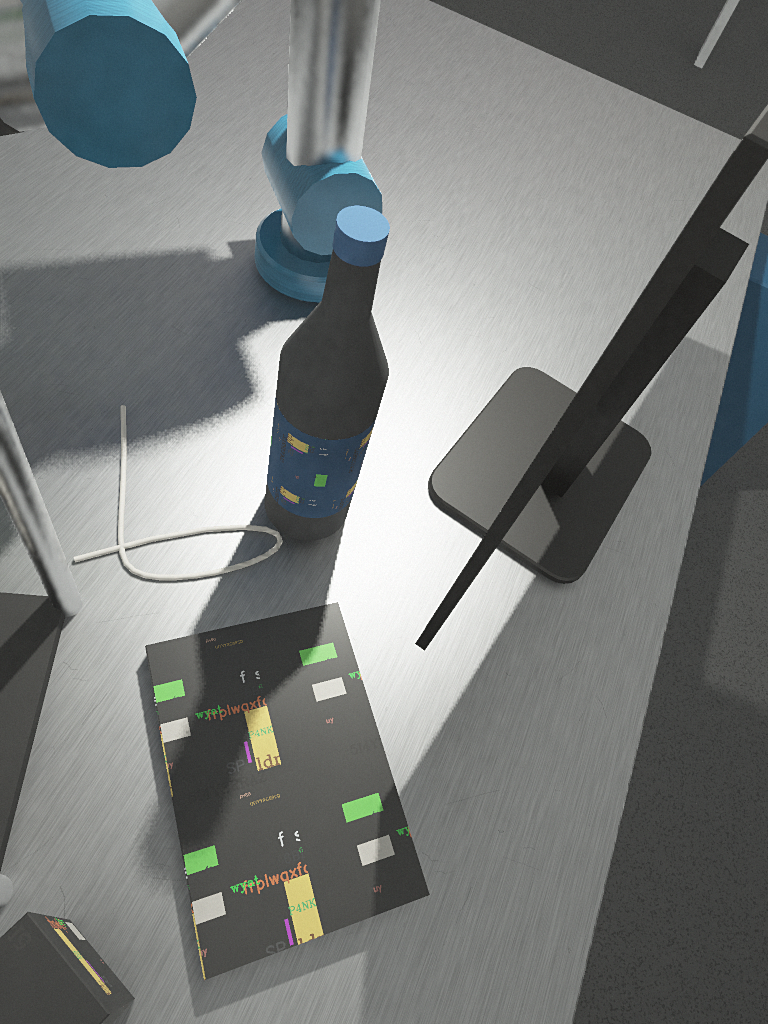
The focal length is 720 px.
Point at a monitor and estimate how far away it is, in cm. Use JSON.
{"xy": [539, 401], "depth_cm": 76.1}
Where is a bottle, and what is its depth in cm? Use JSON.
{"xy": [329, 388], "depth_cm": 46.9}
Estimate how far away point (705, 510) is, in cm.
170.7
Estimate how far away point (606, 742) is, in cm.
59.3
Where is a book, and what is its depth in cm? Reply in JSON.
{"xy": [278, 786], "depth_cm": 50.8}
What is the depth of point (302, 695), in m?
0.544
